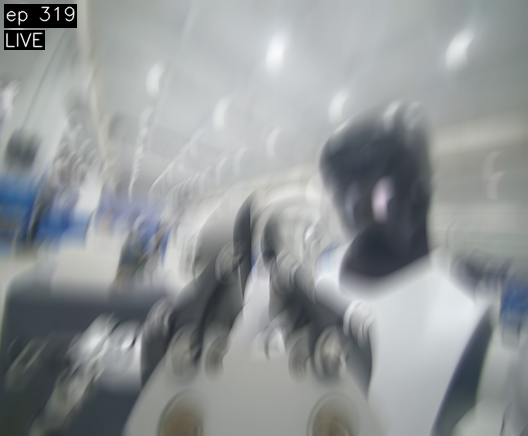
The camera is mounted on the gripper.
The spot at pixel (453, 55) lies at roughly two hundred thirty-one centimetres from the camera.
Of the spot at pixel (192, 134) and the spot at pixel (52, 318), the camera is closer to the spot at pixel (52, 318).
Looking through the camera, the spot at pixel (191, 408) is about five centimetres away.
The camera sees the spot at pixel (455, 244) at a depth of five hundred eight centimetres.
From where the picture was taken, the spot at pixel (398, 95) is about three hundred fifteen centimetres away.
